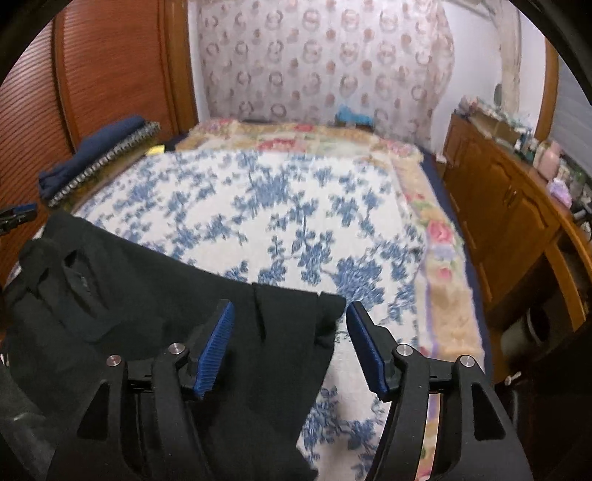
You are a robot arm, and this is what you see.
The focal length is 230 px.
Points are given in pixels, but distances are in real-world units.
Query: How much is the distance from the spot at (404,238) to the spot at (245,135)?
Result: ~1.24 m
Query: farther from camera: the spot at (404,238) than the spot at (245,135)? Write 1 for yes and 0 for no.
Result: 0
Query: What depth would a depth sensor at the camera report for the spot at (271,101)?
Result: ~1.79 m
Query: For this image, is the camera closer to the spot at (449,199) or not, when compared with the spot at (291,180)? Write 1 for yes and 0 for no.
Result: 0
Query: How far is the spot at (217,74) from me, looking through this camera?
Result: ~1.65 m
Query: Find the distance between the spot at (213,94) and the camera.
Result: ~1.83 m
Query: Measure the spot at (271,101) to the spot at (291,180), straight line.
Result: ~1.92 m
